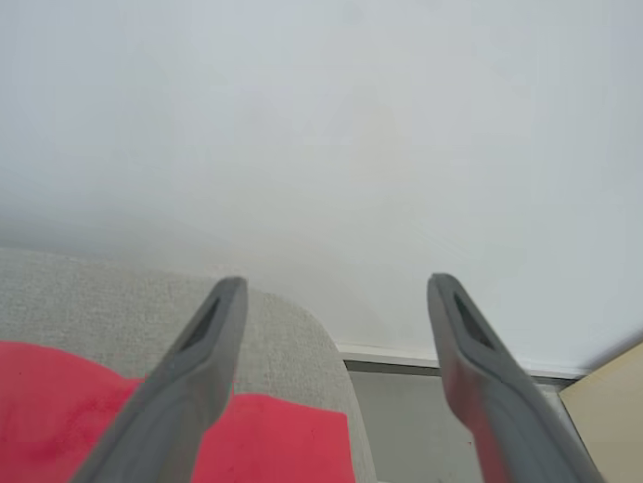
Quick one: depth of point 161,381? Use m. Just the number. Answer: 0.078
What's the camera's distance to the white wall located at 353,92? Use m. Just the number. Answer: 0.368
Estimate the distance from the camera to the garment located at 277,473. Use m. Just the number. Answer: 0.225
Which is the more faraway one, point 286,27 or point 283,428? Answer: point 286,27
